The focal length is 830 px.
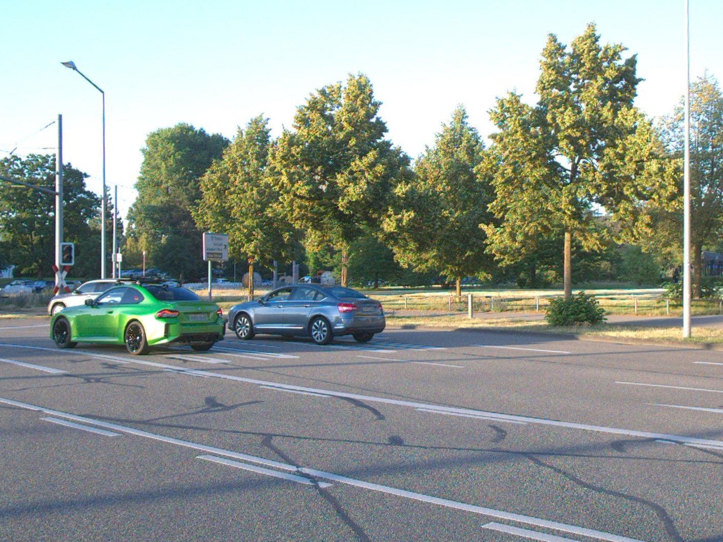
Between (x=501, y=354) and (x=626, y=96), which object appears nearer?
(x=501, y=354)

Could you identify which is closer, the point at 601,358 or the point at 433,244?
the point at 601,358

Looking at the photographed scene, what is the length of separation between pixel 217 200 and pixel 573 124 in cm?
2719

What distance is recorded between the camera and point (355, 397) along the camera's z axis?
432 inches

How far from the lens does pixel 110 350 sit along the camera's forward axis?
19.0m

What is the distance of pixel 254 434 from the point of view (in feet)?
27.3

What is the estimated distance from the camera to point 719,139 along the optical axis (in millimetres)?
30360

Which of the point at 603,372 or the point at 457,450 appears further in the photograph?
the point at 603,372

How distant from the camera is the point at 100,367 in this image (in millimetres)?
14819

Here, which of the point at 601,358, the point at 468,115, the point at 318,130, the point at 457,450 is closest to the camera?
the point at 457,450

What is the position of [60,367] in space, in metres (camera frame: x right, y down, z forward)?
(-5.27, 1.62, 14.90)

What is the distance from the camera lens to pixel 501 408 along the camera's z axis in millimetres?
10093

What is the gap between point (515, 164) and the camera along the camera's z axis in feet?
86.6

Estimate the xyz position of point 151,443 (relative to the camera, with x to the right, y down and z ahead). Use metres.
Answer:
(-1.94, 1.53, 7.80)

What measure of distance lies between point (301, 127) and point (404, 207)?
531cm

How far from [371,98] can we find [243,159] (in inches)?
526

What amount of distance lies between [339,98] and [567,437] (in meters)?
27.5

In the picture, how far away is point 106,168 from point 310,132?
423 inches

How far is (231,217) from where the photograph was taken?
157 feet

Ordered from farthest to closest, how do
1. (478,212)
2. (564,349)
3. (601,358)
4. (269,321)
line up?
(478,212)
(269,321)
(564,349)
(601,358)

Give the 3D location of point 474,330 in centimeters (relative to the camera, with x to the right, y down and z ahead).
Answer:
(365, 184, 2648)

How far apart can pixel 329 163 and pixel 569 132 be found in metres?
11.2

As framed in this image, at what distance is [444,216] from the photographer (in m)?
33.1
